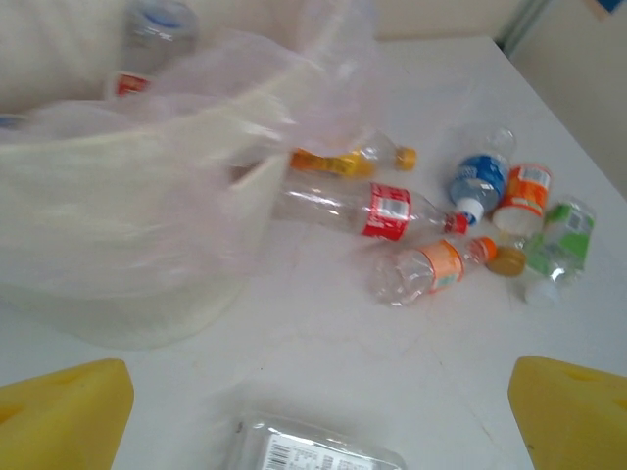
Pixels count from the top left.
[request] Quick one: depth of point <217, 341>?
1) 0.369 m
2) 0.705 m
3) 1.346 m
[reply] 1)
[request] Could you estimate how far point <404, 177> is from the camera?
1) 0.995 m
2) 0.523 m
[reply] 2)
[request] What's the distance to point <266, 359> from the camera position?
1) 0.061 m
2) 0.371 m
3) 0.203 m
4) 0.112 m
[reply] 2)
